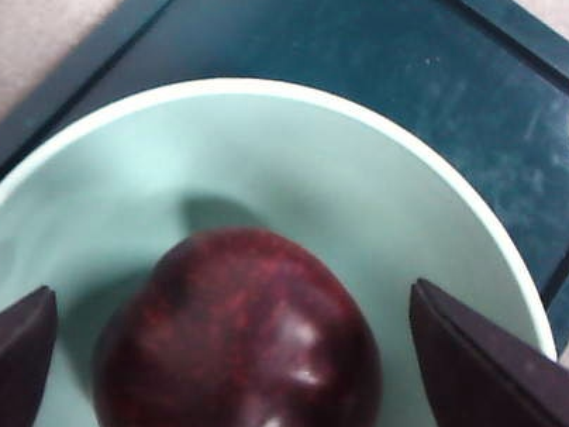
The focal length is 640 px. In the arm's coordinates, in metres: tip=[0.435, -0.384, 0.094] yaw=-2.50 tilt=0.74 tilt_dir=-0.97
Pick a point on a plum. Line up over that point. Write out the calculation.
Plum: pixel (240, 358)
Where the gripper would land: (240, 302)
Error right in the image ≈ -0.001 m
Error up in the image ≈ -0.011 m
Image right, in the arm's axes = (cos(yaw), sin(yaw)) = (cos(-2.50), sin(-2.50)) = (-0.801, -0.598)
Image up, in the arm's axes = (-sin(yaw), cos(yaw)) = (0.598, -0.801)
Move = error right × image right + error up × image up = -0.001 × (-0.801, -0.598) + (-0.011) × (0.598, -0.801) = (-0.006, 0.009) m
New position = tip + move = (0.435, -0.384) + (-0.006, 0.009) = (0.429, -0.375) m
Length of the move = √((-0.006)² + 0.009²) = 0.011 m
Lined up to begin with (within 0.02 m)? 0.011 < 0.02, so yes
